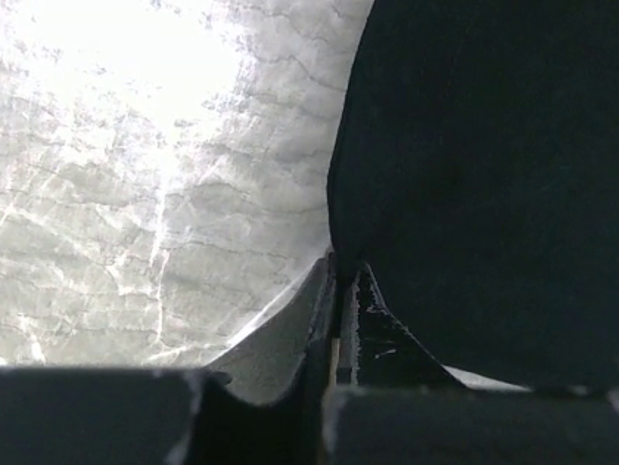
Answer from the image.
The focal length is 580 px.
Calculate the distance from the spot at pixel [24, 27] to the spot at pixel [447, 278].
1) 11.6 centimetres 2) 17.7 centimetres
=> 1
Can you see whether the spot at pixel [2, 34] or the spot at pixel [33, 350] is farther from the camera?
1) the spot at pixel [2, 34] 2) the spot at pixel [33, 350]
=> 2
How much is the distance from the spot at pixel [184, 363] to the spot at pixel [464, 248]?
1) 8.5 centimetres 2) 4.3 centimetres 3) 2.1 centimetres 4) 1.1 centimetres
=> 1
Give me the depth of the spot at pixel [184, 363].
1) 17.0 centimetres 2) 5.1 centimetres 3) 31.0 centimetres 4) 9.3 centimetres
=> 1
What distance is the spot at pixel [447, 278] from the camera at?
1) 25.4 centimetres 2) 15.4 centimetres
=> 2
How far is the spot at pixel [215, 362] from where the picture was taken?
1) 8.7 centimetres 2) 1.9 centimetres 3) 0.9 centimetres 4) 4.1 centimetres
=> 1
